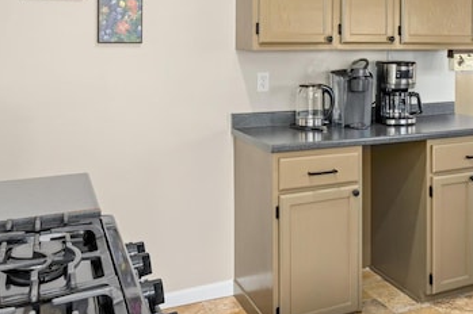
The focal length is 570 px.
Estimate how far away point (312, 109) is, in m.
3.221
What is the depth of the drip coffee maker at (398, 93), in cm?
339.6
